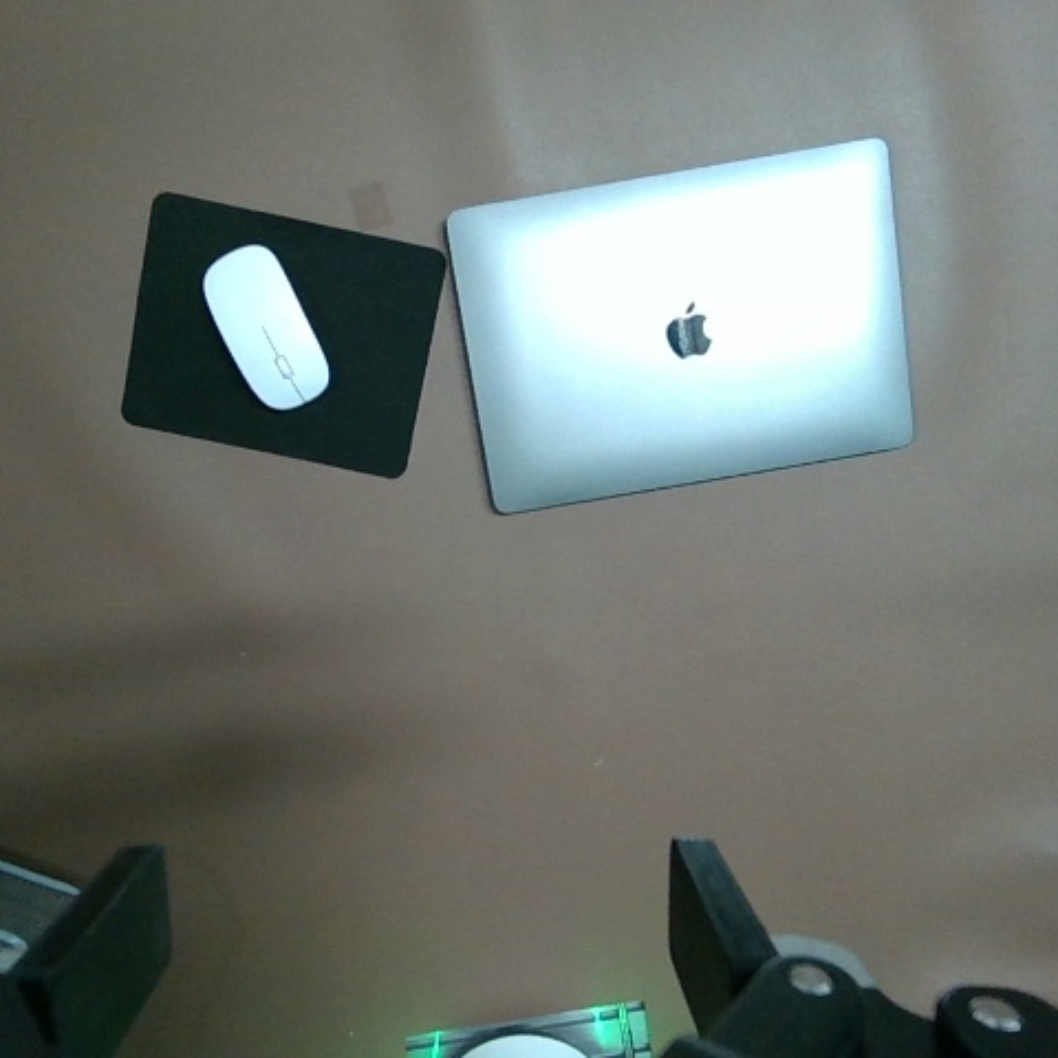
The white mouse vs the silver-grey laptop: which is smaller in real life? white mouse
Which horizontal direction must the white mouse itself travel to be centred in the picture? right
Looking at this image, is the silver-grey laptop placed to the right or the left of the white mouse? right
